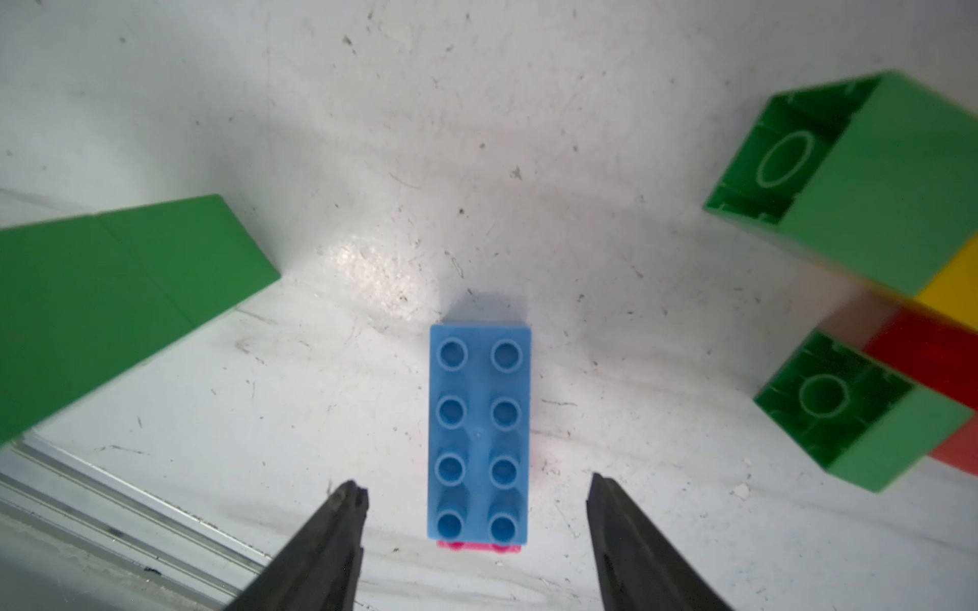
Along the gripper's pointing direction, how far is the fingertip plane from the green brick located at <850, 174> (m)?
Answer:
About 0.015 meters along the axis.
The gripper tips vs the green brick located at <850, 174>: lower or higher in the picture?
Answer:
The gripper tips are lower in the picture.
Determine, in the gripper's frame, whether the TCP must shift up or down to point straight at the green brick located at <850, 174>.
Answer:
In the gripper's own frame, the vertical direction toward the green brick located at <850, 174> is up.
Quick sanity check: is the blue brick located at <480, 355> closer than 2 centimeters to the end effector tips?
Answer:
no
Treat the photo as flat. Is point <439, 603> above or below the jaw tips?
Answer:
Point <439, 603> appears below the jaw tips in the photo.
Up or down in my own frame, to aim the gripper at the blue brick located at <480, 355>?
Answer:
For pointing at the blue brick located at <480, 355>, the required vertical shift in the gripper's frame is up.
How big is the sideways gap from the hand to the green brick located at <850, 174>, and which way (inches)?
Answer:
Roughly 3.1 inches right for the green brick located at <850, 174>.
